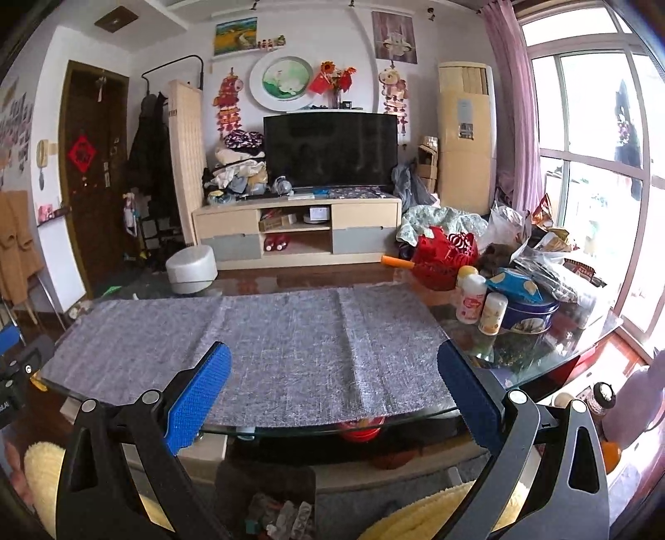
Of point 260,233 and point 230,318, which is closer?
point 230,318

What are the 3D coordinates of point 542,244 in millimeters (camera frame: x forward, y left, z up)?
(516, -566, 80)

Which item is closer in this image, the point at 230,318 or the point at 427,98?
the point at 230,318

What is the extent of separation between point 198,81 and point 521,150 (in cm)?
269.0

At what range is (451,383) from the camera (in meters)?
0.090

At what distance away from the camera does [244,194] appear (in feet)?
6.038

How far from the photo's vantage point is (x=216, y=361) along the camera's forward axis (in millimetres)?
96

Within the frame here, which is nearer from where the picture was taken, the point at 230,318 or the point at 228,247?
the point at 230,318

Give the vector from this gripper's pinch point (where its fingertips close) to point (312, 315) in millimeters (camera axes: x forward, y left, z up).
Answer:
(444, 45, -59)

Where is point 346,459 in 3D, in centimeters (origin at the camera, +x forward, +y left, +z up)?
(40.7, -2.7, -36.5)

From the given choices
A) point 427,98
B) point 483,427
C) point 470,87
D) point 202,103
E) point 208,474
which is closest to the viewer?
point 483,427

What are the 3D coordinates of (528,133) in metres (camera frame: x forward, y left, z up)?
(1.187, -1.365, 0.977)

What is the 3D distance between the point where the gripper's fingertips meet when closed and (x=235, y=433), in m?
0.296

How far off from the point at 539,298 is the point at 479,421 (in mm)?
512

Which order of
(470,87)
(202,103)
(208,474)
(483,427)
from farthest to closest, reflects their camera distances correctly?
1. (202,103)
2. (470,87)
3. (208,474)
4. (483,427)

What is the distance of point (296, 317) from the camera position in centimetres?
57.1

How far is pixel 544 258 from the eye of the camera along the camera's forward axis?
48.5 cm

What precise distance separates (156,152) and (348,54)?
1892 mm

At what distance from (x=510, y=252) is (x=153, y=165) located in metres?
2.506

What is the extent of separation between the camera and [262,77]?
5.462ft

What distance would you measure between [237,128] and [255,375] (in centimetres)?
214.0

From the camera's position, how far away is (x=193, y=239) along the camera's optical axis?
1644mm

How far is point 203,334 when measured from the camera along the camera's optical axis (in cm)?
50.5

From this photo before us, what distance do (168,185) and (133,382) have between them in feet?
6.563

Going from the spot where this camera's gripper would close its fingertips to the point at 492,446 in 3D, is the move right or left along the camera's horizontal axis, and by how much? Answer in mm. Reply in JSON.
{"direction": "right", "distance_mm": 49}

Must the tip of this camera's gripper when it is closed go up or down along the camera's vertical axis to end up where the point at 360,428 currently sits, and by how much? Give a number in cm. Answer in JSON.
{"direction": "down", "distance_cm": 18.4}

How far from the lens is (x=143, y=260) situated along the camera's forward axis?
1942mm
